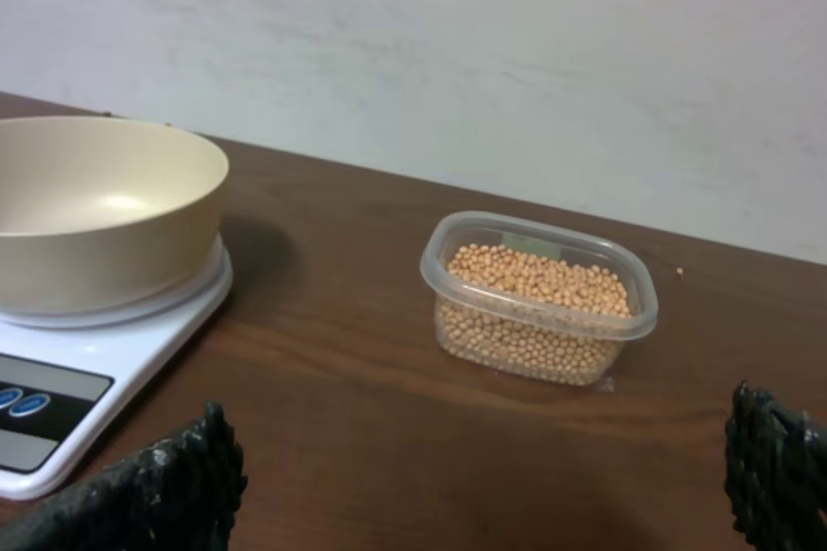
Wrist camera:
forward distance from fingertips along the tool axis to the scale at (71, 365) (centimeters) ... 14.8
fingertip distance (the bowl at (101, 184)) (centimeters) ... 38.4
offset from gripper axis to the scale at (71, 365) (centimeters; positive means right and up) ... [-21.7, -8.5]
